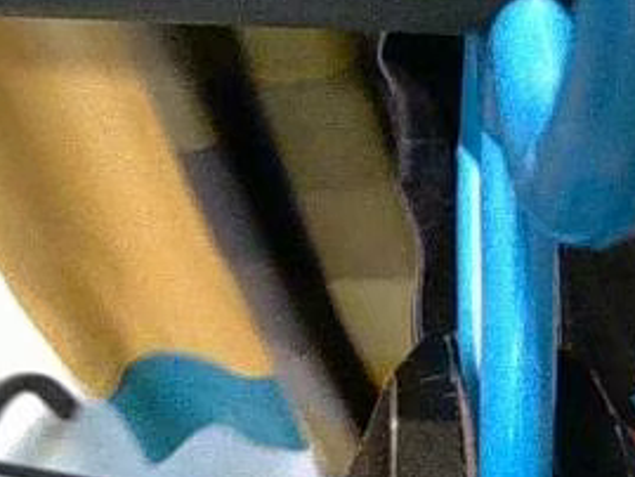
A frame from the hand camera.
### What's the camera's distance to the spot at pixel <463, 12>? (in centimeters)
Approx. 9.0 centimeters.

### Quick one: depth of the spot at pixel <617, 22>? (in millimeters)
Approx. 55 millimeters.

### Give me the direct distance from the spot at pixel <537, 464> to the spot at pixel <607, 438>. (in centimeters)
Approx. 0.9 centimeters.

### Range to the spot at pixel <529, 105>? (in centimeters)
Approx. 7.2 centimeters.

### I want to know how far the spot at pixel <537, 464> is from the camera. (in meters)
Approx. 0.072 meters.

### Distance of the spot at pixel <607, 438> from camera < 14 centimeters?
Yep.

